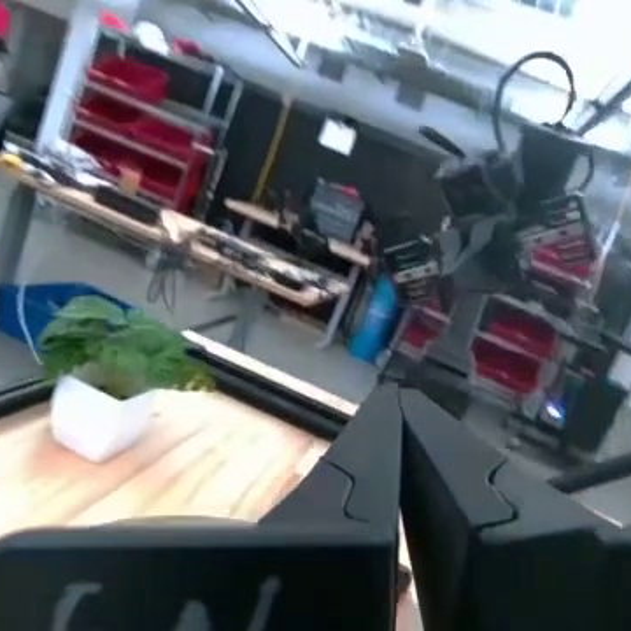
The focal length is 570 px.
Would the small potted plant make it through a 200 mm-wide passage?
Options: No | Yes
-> Yes
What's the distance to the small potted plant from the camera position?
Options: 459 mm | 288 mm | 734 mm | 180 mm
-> 459 mm
